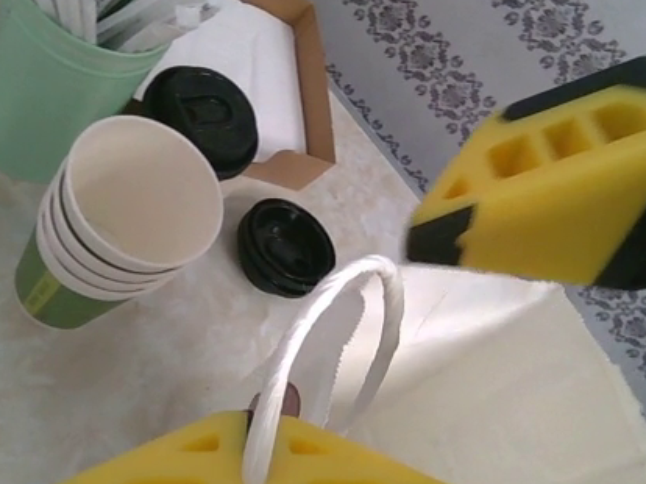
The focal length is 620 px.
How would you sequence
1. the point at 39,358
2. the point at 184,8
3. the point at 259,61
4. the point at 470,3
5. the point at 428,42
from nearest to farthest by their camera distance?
1. the point at 184,8
2. the point at 39,358
3. the point at 259,61
4. the point at 470,3
5. the point at 428,42

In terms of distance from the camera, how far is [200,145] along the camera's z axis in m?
0.395

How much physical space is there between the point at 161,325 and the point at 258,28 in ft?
1.140

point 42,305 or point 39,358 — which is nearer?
point 42,305

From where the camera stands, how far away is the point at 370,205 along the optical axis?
679 mm

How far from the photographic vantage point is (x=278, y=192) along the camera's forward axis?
23.49 inches

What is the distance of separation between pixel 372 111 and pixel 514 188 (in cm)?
68.6

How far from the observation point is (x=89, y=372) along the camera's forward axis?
40.9cm

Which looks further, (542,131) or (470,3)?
(470,3)

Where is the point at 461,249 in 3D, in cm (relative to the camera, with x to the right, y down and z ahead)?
(3.3, 0.2, 15.3)

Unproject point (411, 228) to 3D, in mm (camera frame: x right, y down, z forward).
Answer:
(20, -3, 146)

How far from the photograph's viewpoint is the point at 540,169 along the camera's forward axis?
0.142 meters

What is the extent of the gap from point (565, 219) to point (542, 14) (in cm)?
58.3

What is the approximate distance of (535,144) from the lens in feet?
0.473

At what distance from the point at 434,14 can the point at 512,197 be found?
0.626 metres

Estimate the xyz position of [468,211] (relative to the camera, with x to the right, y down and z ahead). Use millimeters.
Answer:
(32, -7, 142)

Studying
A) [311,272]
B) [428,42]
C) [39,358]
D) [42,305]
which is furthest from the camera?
[428,42]

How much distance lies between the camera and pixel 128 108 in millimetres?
438

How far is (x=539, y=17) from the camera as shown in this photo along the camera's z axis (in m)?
0.661

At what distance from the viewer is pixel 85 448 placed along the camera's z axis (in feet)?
1.272

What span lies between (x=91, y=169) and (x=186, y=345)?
0.182 m

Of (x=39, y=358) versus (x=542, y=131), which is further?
(x=39, y=358)

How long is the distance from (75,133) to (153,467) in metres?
0.368
